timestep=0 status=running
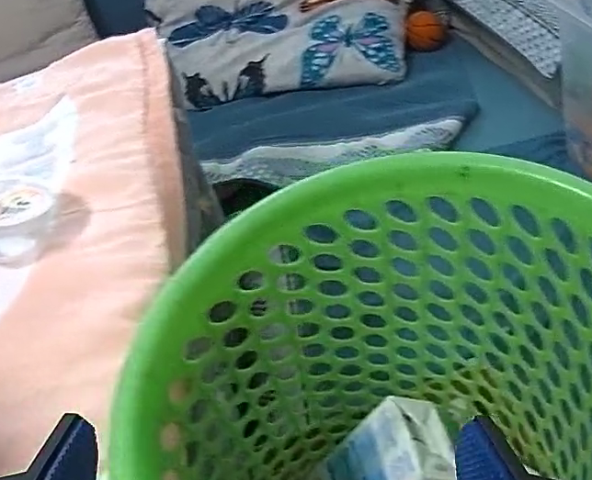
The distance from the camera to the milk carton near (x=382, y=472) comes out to 33.0 cm.
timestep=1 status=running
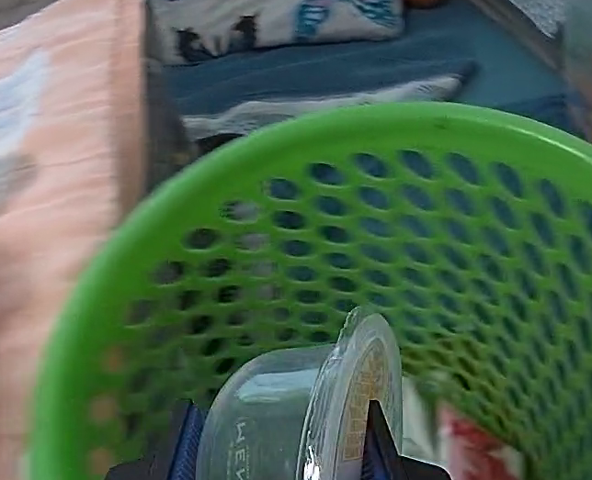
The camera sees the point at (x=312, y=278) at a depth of 31.8 cm.
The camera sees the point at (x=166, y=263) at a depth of 24.4 cm.
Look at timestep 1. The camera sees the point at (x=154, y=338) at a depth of 24.1 cm.
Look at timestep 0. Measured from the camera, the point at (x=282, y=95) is 107.9 cm away.
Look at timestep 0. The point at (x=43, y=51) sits 112.5 cm from the camera.
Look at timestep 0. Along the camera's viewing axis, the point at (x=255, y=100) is 108.1 cm out.
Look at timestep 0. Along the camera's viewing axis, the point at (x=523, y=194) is 28.1 cm out.
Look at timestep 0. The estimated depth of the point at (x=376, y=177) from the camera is 29.4 cm.
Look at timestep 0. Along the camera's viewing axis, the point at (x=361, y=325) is 35.0 cm out.
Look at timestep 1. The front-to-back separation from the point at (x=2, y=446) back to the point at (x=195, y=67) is 86.9 cm.
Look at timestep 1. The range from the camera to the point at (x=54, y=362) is 19.3 cm.
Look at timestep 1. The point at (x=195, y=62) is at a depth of 106.2 cm.
